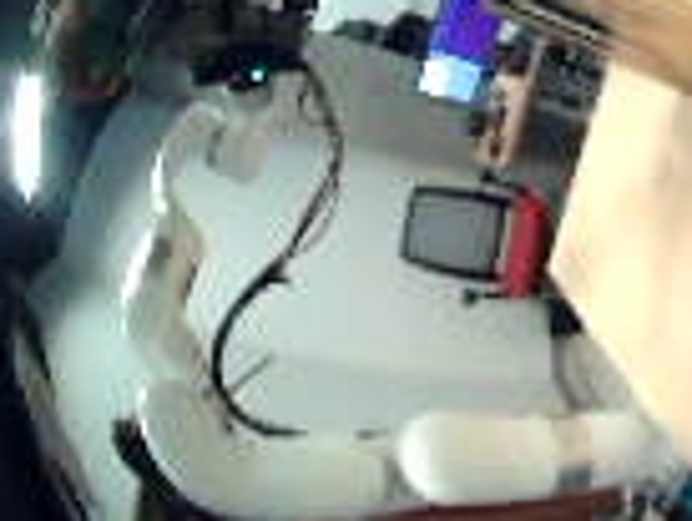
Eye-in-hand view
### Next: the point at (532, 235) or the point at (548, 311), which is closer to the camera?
It's the point at (532, 235).

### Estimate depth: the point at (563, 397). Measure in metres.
It's 1.91 metres away.

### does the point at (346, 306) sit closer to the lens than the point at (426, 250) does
no

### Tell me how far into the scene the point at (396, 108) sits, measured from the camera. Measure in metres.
Roughly 2.43 metres from the viewpoint.

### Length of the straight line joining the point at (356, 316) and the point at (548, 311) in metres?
1.05 metres or so.

